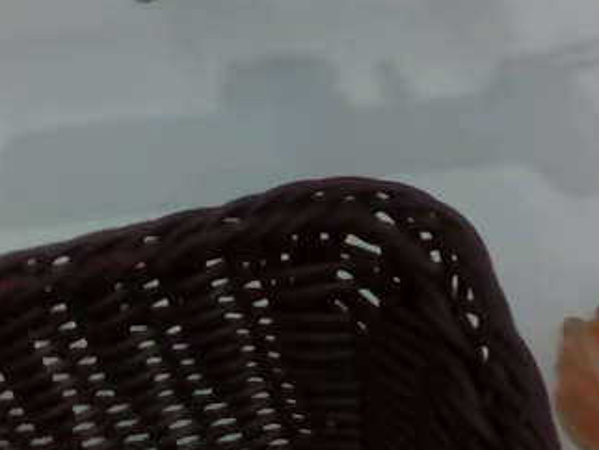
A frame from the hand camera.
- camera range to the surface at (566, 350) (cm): 37.3
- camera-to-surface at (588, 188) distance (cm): 45.2
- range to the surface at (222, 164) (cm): 46.8
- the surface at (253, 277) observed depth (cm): 30.3
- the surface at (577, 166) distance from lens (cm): 46.0
